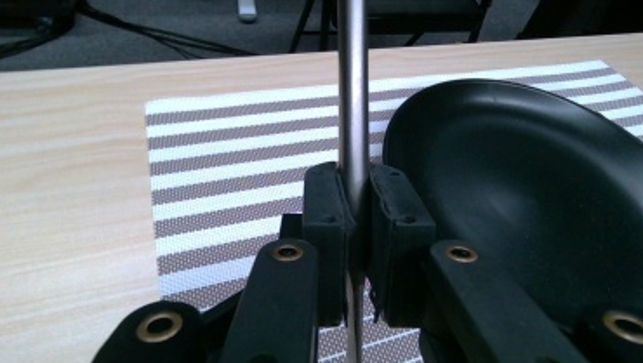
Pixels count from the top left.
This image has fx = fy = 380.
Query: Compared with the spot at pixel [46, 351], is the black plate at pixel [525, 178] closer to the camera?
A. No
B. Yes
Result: A.
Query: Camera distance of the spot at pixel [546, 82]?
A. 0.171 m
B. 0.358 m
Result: B.
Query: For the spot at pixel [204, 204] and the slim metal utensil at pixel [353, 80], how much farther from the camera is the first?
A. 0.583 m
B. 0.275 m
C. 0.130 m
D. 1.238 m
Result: C.
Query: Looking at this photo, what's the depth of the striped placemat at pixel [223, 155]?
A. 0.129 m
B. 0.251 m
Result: B.
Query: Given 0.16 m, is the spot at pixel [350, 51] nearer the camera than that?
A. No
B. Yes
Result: B.
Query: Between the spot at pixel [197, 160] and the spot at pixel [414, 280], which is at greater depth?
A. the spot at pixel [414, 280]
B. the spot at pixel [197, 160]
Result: B.
